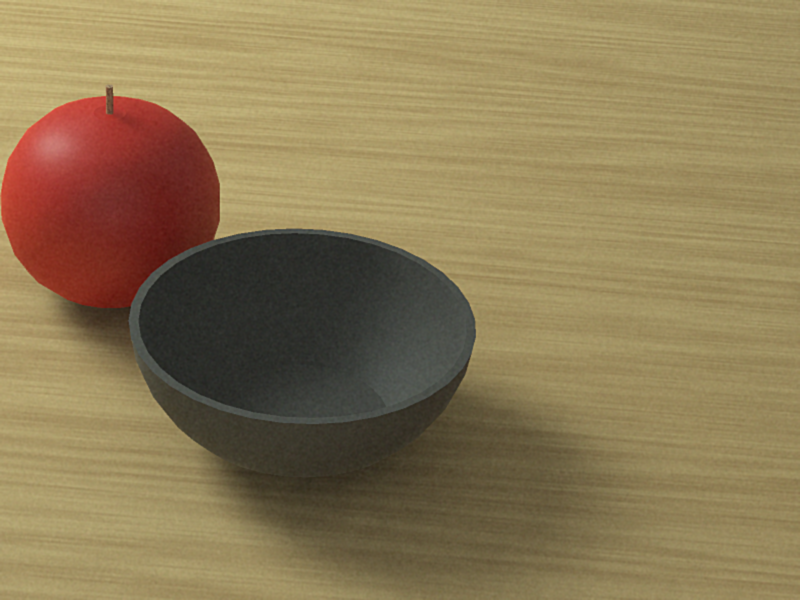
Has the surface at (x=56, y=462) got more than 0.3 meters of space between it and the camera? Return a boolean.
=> True
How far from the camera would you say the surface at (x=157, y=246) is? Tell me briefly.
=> Around 0.723 meters.
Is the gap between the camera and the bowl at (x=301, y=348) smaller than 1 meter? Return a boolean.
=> True
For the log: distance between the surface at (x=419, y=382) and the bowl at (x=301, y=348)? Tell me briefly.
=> ~0.047 meters
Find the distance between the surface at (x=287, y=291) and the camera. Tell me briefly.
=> Approximately 0.732 meters.
